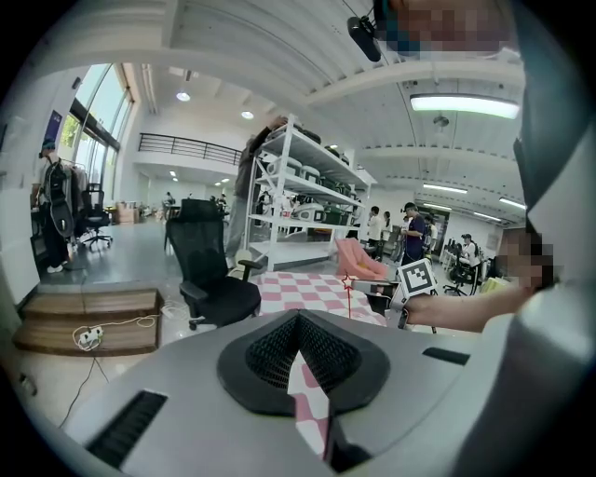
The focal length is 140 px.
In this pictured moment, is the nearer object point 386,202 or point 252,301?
point 252,301

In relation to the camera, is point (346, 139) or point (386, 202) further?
point (386, 202)

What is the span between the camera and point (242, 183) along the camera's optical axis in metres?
1.581

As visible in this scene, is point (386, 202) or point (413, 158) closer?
point (413, 158)

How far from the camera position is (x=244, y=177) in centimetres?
156.6

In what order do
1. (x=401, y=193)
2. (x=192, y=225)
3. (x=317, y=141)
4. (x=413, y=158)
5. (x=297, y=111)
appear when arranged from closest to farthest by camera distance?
(x=192, y=225), (x=317, y=141), (x=297, y=111), (x=413, y=158), (x=401, y=193)

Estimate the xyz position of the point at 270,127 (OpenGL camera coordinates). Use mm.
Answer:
(-275, 1170, -1224)

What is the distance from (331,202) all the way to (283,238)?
1.273m

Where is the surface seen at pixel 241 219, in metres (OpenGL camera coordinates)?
(-0.692, 0.253, -1.686)

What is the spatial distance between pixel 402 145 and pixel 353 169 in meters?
1.160

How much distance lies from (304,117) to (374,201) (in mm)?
3963

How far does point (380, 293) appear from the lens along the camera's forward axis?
285mm

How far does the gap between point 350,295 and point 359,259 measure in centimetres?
155.4

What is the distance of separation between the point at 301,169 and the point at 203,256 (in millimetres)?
1311

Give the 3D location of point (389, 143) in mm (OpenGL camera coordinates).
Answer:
(1890, 1956, -2243)

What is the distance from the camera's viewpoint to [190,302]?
0.788 m

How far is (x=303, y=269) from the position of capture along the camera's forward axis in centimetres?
253.6

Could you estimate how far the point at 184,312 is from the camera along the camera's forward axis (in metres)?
1.195

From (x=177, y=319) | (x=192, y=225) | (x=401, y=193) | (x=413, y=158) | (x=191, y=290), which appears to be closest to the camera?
(x=191, y=290)

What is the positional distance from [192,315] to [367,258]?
86.75 inches

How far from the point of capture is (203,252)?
102.7cm

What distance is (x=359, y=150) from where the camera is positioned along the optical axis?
276.0 centimetres

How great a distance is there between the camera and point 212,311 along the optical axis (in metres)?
0.780
